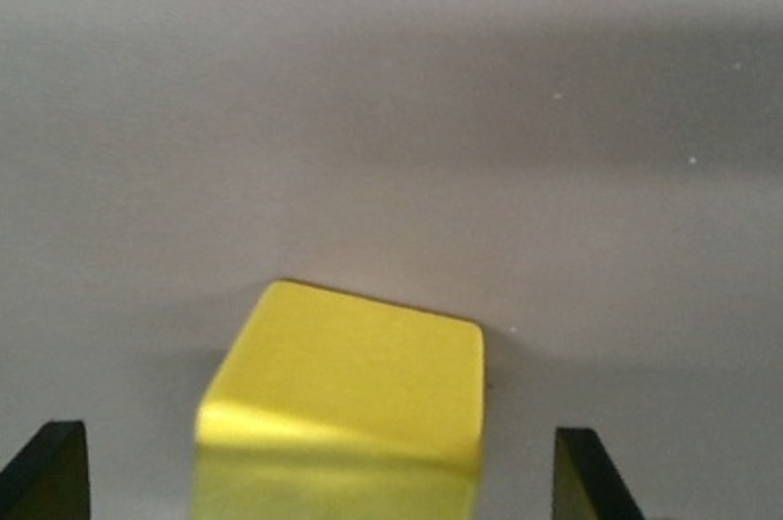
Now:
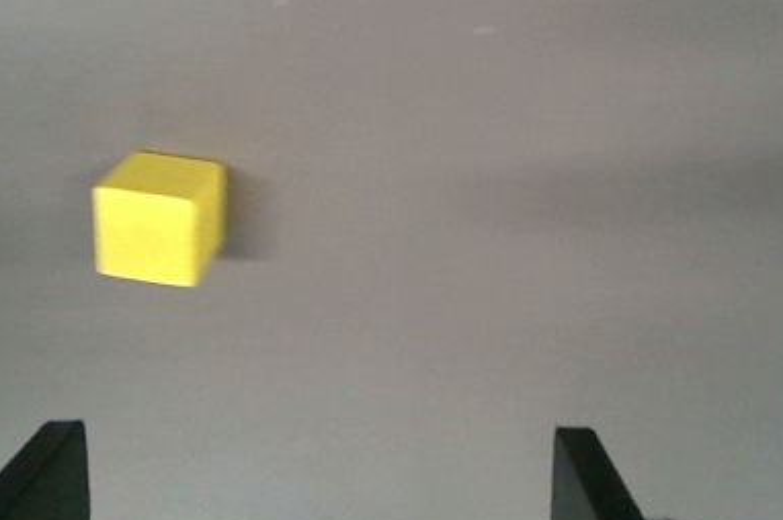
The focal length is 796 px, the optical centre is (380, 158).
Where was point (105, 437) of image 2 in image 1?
out of view
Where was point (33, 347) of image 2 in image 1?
out of view
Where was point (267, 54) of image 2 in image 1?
[656, 74]
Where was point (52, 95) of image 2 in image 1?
[93, 130]
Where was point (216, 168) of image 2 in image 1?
[475, 342]
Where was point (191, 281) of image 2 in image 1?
out of view
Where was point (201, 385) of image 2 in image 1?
out of view
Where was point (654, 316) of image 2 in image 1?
out of view
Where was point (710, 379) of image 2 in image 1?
out of view
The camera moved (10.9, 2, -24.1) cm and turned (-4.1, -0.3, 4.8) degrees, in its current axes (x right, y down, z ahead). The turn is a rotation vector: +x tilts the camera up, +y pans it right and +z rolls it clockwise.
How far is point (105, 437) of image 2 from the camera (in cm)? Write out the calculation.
Same point in image 1: out of view, so can't triangulate
Estimated depth ≈ 49.7 cm
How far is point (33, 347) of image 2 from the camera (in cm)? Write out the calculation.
Same point in image 1: out of view, so can't triangulate
Estimated depth ≈ 47.7 cm
